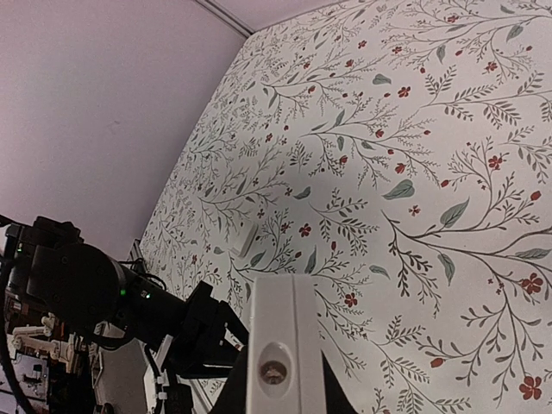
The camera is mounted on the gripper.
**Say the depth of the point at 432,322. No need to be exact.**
In camera coordinates, the point at 432,322 has a depth of 20 cm.

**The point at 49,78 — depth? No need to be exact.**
The estimated depth of the point at 49,78 from the camera is 56 cm.

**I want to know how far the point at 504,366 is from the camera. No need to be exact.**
The estimated depth of the point at 504,366 from the camera is 14 cm.

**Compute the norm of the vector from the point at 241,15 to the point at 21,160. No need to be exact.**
The segment joining the point at 241,15 and the point at 21,160 has a length of 74 cm.

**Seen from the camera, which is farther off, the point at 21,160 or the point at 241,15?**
Of the point at 21,160 and the point at 241,15, the camera is farther from the point at 241,15.

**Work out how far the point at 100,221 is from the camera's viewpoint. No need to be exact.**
Measured from the camera, the point at 100,221 is 75 cm away.

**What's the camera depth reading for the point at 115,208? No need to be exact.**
Judging by eye, the point at 115,208 is 76 cm from the camera.

